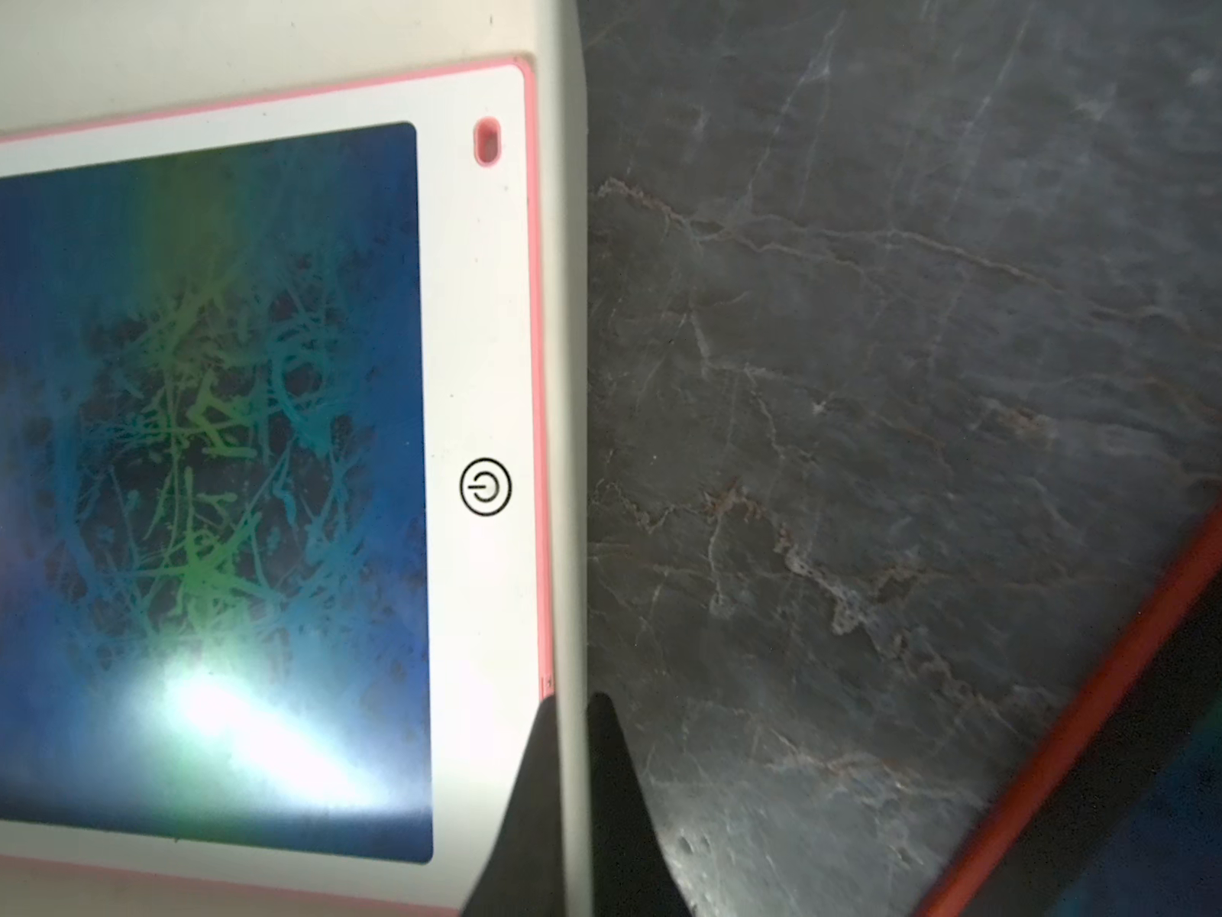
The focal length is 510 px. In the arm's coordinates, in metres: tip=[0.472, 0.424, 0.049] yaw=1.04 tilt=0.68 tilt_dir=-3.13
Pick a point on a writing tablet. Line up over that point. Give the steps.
Writing tablet: at (144, 316)
Going straight down, the gripper lands at: (631, 686)
Gap right in the image ~ -0.121 m
Gap up in the image ~ 0.086 m
Image right, in the arm's axes = (cos(yaw), sin(yaw)) = (cos(1.04), sin(1.04)) = (0.506, 0.862)
Image up, in the arm's axes = (-sin(yaw), cos(yaw)) = (-0.862, 0.506)
Move = gap right * image right + gap up * image up = -0.121 * (0.506, 0.862) + 0.086 * (-0.862, 0.506) = (-0.135, -0.061) m
Goal = tip + move = (0.472, 0.424) + (-0.135, -0.061) = (0.337, 0.363) m
Distance to move = sqrt((-0.135)**2 + (-0.061)**2) = 0.148 m
Lined up before the move (within 0.02 m)? 0.148 >= 0.02, so no
